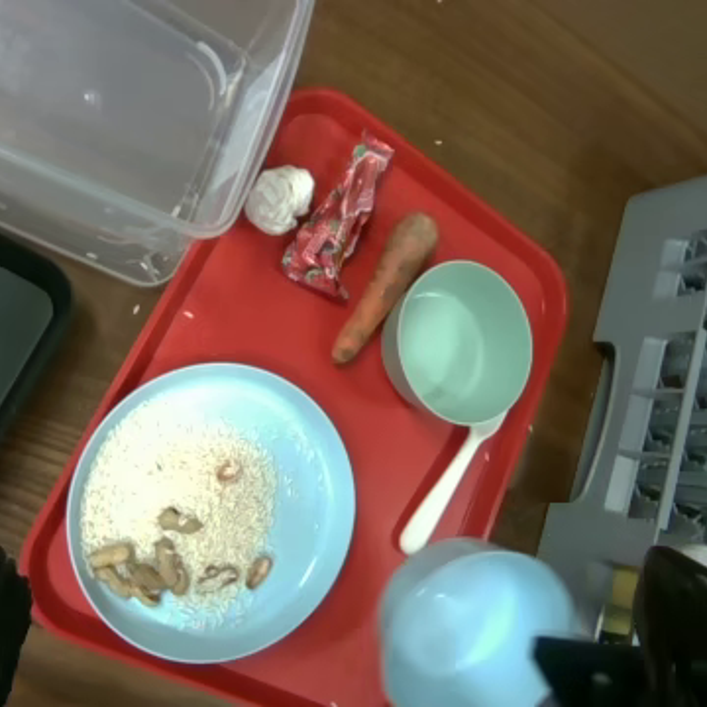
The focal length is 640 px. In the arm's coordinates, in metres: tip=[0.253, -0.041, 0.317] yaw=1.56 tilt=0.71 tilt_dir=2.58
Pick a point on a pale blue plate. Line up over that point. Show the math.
Pale blue plate: pixel (236, 393)
Going straight down, the gripper lands at: (109, 472)
Error right in the image ≈ 0.076 m
Error up in the image ≈ 0.051 m
Image right, in the arm's axes = (cos(yaw), sin(yaw)) = (cos(1.56), sin(1.56)) = (0.011, 1.000)
Image up, in the arm's axes = (-sin(yaw), cos(yaw)) = (-1.000, 0.011)
Move = error right · image right + error up · image up = 0.076 · (0.011, 1.000) + 0.051 · (-1.000, 0.011) = (-0.050, 0.077) m
Goal = tip + move = (0.253, -0.041) + (-0.050, 0.077) = (0.203, 0.036) m
Length of the move = √((-0.050)² + 0.077²) = 0.092 m
Lined up before moving (within 0.02 m)? 0.092 ≥ 0.02, so no
